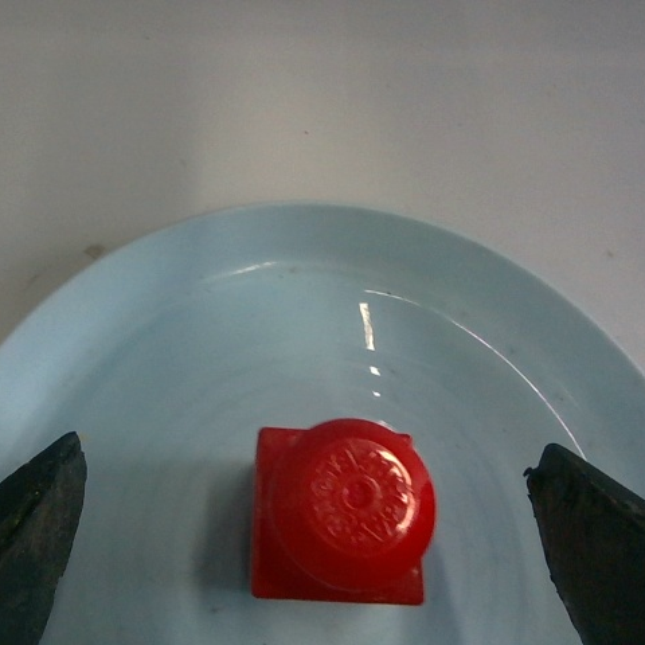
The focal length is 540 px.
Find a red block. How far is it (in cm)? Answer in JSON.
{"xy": [346, 511], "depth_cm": 8.2}
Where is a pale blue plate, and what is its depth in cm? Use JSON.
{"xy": [159, 350], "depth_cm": 15.0}
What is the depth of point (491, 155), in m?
0.19
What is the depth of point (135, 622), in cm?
11.9
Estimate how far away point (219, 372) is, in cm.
14.8
